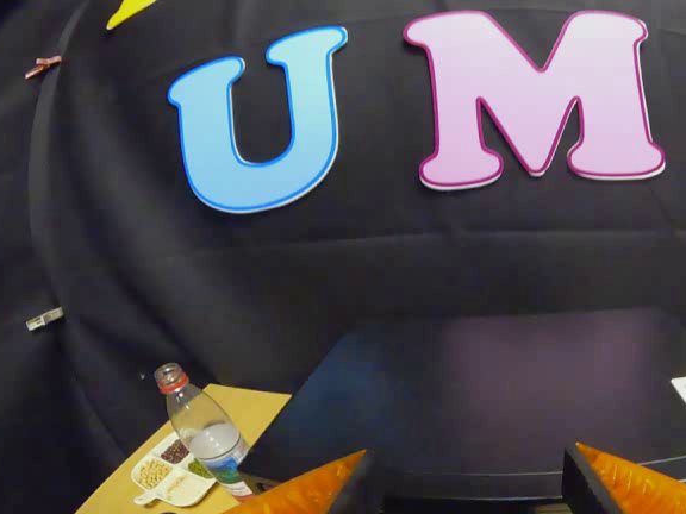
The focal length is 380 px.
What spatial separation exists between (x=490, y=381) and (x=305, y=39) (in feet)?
1.981

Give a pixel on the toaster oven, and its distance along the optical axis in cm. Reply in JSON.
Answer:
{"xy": [510, 395], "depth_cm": 21.2}

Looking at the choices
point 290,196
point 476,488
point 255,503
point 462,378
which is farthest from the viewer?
point 290,196

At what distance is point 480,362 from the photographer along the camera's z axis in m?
0.260

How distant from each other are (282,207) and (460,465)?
0.488 m

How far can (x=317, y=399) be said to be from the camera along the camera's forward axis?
0.258m

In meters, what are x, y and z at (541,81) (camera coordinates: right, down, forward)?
(0.245, -0.286, 0.422)

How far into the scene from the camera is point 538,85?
425 millimetres

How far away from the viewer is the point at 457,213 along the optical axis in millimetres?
485

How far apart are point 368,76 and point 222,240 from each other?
0.373 m

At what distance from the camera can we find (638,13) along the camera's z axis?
0.336m

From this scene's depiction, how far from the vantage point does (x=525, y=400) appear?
202 millimetres

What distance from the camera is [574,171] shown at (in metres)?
0.415

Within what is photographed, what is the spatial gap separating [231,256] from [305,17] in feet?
1.540

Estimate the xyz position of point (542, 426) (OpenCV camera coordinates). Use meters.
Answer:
(0.106, 0.111, 0.174)

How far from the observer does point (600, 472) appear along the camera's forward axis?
86mm

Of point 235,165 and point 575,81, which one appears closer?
point 575,81

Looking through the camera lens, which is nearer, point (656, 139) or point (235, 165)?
point (656, 139)
